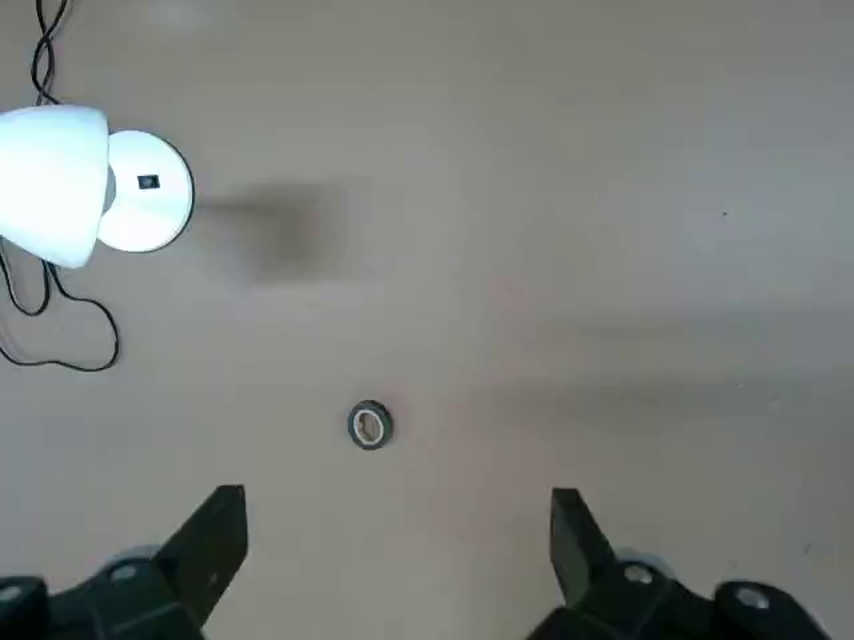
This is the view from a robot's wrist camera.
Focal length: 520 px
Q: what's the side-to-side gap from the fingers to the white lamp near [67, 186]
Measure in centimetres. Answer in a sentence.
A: To be in line with the white lamp near [67, 186], the fingertips should slide 22.3 cm to the left.
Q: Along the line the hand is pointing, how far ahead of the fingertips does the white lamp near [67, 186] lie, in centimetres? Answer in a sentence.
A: Measured along the approach axis, the fingertips are short of the white lamp near [67, 186] by 18.0 cm.
